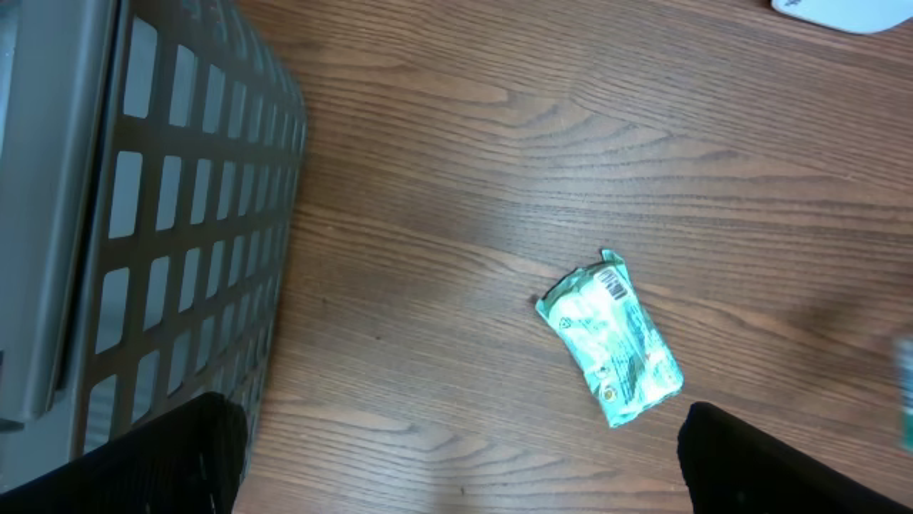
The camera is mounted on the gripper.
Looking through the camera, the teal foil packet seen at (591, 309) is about 35.7 centimetres away.
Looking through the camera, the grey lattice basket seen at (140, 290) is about 15.0 centimetres away.
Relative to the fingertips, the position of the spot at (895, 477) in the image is lower.
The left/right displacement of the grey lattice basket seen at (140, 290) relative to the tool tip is 10.3 centimetres left.
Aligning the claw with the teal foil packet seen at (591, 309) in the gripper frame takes 10.2 centimetres right and 12.0 centimetres down.
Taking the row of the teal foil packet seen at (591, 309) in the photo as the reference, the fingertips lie below it.
